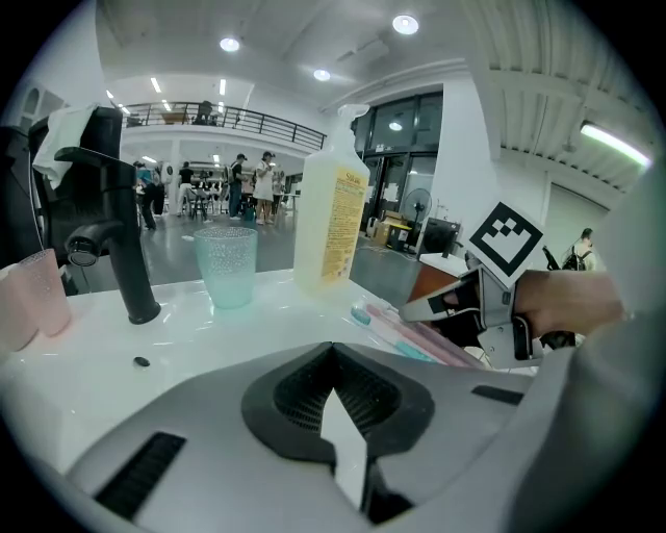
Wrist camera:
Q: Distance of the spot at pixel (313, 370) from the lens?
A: It's about 8.0 centimetres away.
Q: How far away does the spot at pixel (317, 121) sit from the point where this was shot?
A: Roughly 484.4 centimetres from the viewpoint.
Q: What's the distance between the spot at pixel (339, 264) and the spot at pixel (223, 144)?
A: Roughly 608.7 centimetres in a straight line.
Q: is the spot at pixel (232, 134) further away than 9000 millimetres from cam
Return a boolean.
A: false
